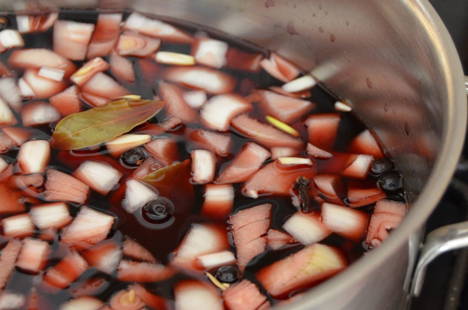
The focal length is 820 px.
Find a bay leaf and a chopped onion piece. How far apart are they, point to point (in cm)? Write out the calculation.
Bay leaf: at (102, 123), depth ≈ 38.6 cm
Chopped onion piece: at (174, 58), depth ≈ 42.9 cm
Gap across the image ≈ 4.7 cm
Depth gap = 42.9 - 38.6 = 4.3 cm
Straight-line distance = √(gap across the image² + depth gap²) = √(4.7² + 4.3²) = 6.4 cm
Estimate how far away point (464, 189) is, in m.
0.427
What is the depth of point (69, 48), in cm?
43.3
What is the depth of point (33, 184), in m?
0.364
